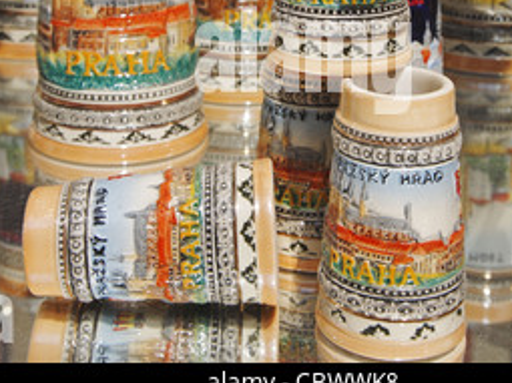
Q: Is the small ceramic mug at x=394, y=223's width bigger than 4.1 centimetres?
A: Yes.
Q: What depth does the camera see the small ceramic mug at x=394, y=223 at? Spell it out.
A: Seventy-eight centimetres.
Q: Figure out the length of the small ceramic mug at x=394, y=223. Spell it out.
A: Twelve centimetres.
